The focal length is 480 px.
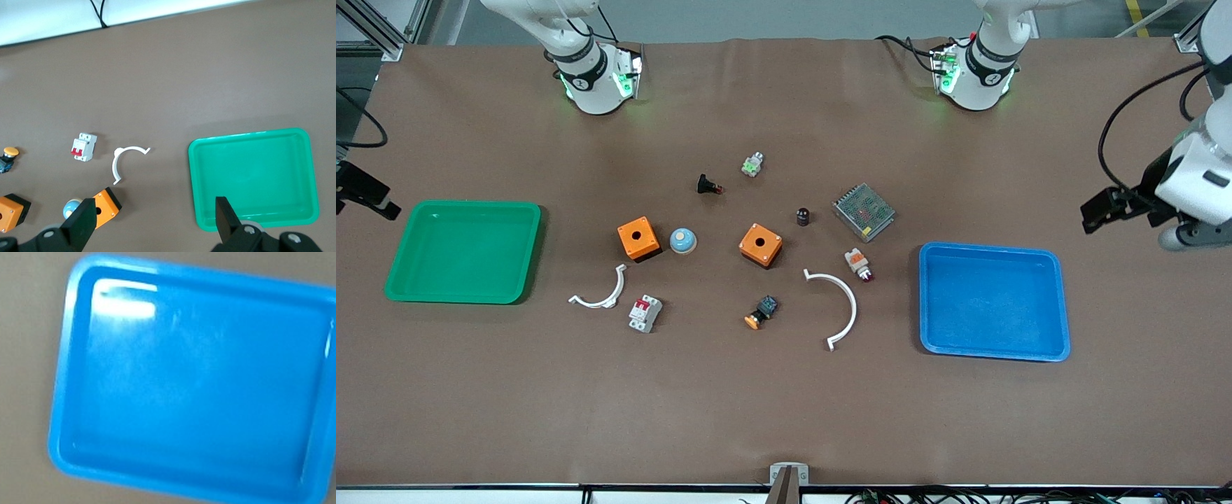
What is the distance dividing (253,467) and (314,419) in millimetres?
93

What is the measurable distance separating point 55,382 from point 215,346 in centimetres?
20.3

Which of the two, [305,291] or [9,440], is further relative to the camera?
[9,440]

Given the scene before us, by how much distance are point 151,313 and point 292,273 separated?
17.1 centimetres

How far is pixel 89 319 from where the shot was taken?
0.58m

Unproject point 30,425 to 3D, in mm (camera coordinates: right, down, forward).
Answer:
(-174, 60, 601)

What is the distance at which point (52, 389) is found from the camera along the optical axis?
595mm

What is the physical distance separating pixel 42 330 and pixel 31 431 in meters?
0.13

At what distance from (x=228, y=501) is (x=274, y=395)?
5.39 inches

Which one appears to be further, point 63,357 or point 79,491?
point 79,491

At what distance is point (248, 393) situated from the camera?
57.6 cm

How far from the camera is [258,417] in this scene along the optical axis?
0.58 meters

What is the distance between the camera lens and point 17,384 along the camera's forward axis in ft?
1.96

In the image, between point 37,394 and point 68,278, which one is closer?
point 68,278

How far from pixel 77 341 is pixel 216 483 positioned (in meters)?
0.24

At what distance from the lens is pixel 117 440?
0.59m

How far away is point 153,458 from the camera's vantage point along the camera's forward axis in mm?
591

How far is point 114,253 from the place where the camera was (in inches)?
22.63

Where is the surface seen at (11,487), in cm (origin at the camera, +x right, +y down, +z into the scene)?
(-20.2, 14.1, 61.0)

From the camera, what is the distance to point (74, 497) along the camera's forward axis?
605 millimetres

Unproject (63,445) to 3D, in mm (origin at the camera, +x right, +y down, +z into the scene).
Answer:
(-126, 82, 576)
